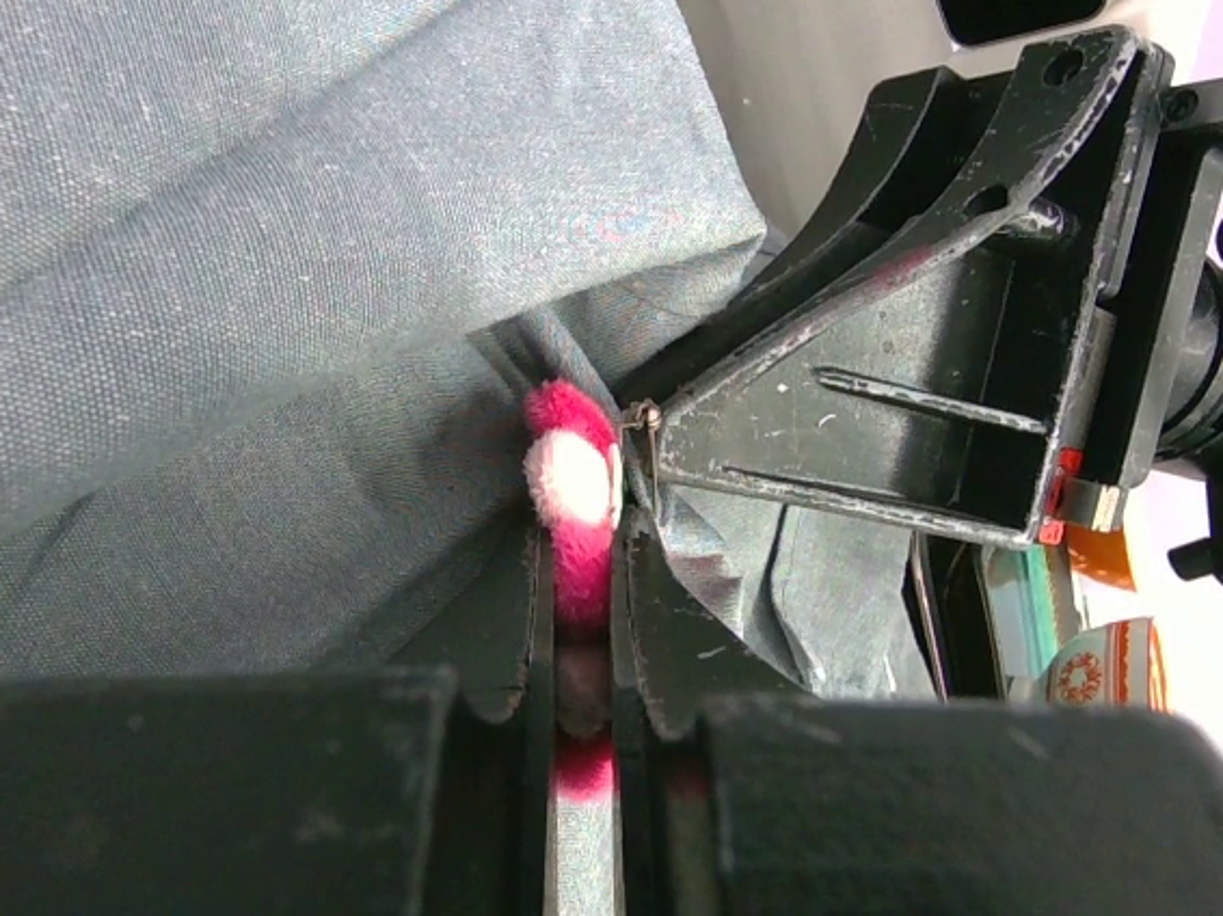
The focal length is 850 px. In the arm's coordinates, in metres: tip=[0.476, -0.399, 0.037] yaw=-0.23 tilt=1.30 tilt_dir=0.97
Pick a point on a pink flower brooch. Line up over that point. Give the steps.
Pink flower brooch: pixel (571, 467)
Spot straight below the gripper: (537, 529)
Gap right in the image ≈ -0.021 m (measured in the arm's xy plane; from this camera angle, the point appears right of the landing spot)
Gap up in the image ≈ 0.006 m
Image right, in the arm's axes = (cos(yaw), sin(yaw)) = (cos(-0.23), sin(-0.23)) = (0.974, -0.228)
Image up, in the arm's axes = (-sin(yaw), cos(yaw)) = (0.228, 0.974)
Move = gap right × image right + gap up × image up = -0.021 × (0.974, -0.228) + 0.006 × (0.228, 0.974) = (-0.019, 0.011) m
Target = tip + move = (0.476, -0.399) + (-0.019, 0.011) = (0.457, -0.388) m
Distance to move = √((-0.019)² + 0.011²) = 0.022 m
Lined up before moving (within 0.02 m)? 0.022 ≥ 0.02, so no
